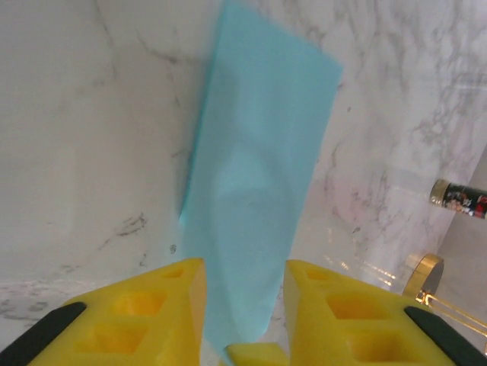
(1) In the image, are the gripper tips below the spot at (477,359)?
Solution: no
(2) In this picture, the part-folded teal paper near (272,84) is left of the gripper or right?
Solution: right
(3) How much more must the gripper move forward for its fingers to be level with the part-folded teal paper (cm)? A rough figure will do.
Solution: approx. 9cm
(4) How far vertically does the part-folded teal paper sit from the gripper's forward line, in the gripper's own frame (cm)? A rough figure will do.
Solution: up 4cm
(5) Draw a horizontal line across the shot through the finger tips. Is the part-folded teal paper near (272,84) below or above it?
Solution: above
